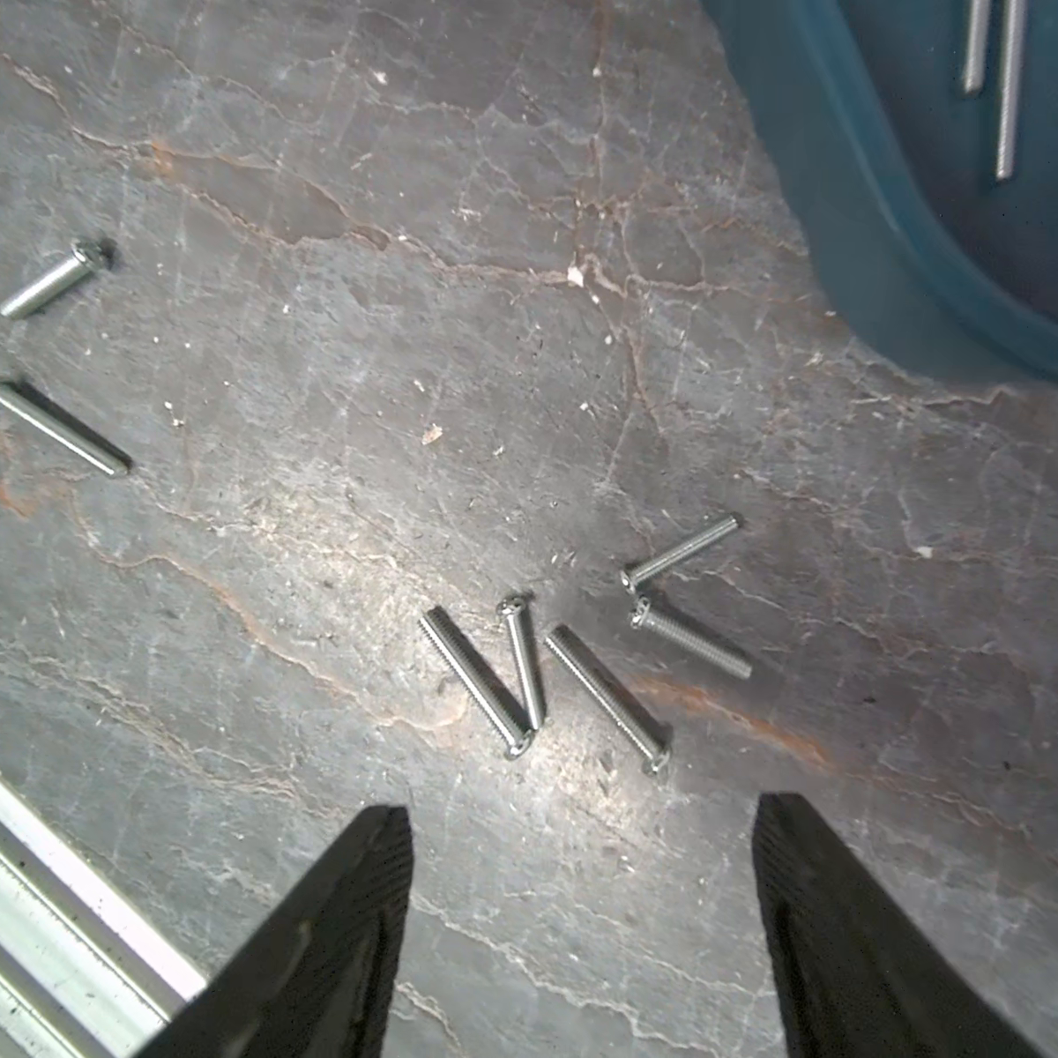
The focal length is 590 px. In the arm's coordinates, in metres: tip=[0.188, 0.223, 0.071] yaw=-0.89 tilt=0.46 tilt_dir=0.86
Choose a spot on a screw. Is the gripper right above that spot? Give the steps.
Screw: at (569, 648)
Spot straight below the gripper: (606, 715)
Gap right in the picture ≈ -0.011 m
Gap up in the picture ≈ 0.017 m
Picture right, in the arm's axes = (cos(yaw), sin(yaw)) = (cos(-0.89), sin(-0.89)) = (0.629, -0.777)
Picture up, in the arm's axes = (-sin(yaw), cos(yaw)) = (0.777, 0.629)
Move = gap right × picture right + gap up × picture up = -0.011 × (0.629, -0.777) + 0.017 × (0.777, 0.629) = (0.006, 0.019) m
New position = tip + move = (0.188, 0.223) + (0.006, 0.019) = (0.194, 0.242) m
Length of the move = √(0.006² + 0.019²) = 0.01992 m
Lined up (within 0.02 m)? 0.01992 < 0.02, so yes
